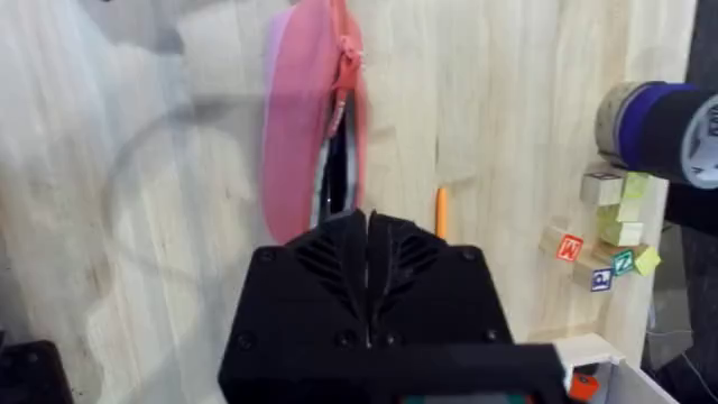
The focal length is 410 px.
### Tell which is farther away: pixel <312, 287> or pixel <254, 143>.
pixel <254, 143>

### What depth does the camera see pixel <206, 299> at, in inches? Number only.
15.8

### Which one is closer up, pixel <373, 84> or pixel <646, 310>?
pixel <373, 84>

